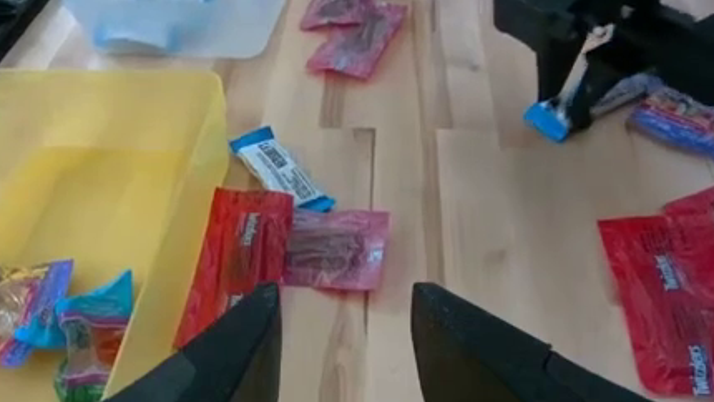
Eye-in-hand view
**If this photo were flipped top to bottom, would the red packet seen at [704, 349] appear to the left or right of the blue packet seen at [258, 150]?**
right

**If this image were shown on a transparent display and viewed from its front, is the blue packet seen at [258, 150] to the right or left of the red packet seen at [704, 349]?**
left

**Where should a robot be, right or left of the yellow bin seen at [67, 166], to push it away from the side edge of the picture it's nearest?**
left

